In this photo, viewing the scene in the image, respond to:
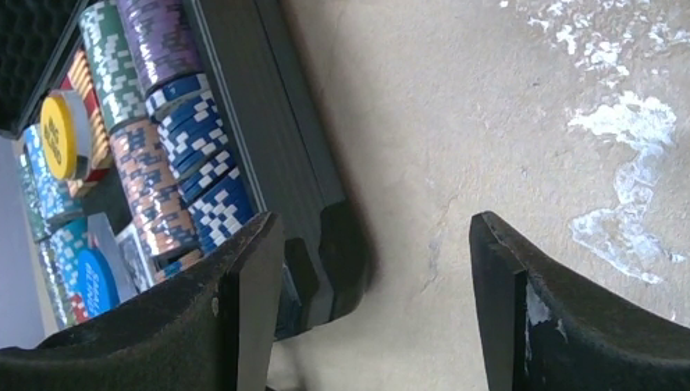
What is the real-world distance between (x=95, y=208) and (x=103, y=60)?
0.411 ft

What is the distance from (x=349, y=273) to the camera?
266mm

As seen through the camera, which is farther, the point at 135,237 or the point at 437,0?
the point at 135,237

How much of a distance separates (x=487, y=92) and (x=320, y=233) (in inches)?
3.70

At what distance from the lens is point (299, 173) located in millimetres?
268

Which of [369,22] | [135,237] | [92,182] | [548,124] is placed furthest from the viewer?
[92,182]

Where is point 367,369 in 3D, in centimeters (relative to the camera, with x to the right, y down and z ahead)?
(1.2, 8.6, 30.6)

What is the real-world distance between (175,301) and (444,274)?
17.7 cm

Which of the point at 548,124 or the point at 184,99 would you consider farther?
the point at 184,99

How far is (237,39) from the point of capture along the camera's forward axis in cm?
26.9

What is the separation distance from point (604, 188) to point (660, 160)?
21 millimetres

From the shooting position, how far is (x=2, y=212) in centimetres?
78.9

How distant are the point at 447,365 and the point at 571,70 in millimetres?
138

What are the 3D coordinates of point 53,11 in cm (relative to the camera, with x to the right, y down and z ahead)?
(-19.0, -12.0, 39.8)

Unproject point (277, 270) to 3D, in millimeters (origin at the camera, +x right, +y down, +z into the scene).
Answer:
(-15, 17, 140)

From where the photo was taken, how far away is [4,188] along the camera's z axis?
791 mm

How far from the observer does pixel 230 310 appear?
0.099 meters

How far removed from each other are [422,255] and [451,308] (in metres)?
0.025

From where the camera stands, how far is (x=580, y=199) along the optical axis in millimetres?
200

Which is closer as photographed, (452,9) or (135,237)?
(452,9)

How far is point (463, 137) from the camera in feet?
0.764

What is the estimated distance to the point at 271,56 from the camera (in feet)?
0.916

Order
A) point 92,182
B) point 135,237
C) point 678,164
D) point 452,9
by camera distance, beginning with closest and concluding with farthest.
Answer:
point 678,164, point 452,9, point 135,237, point 92,182
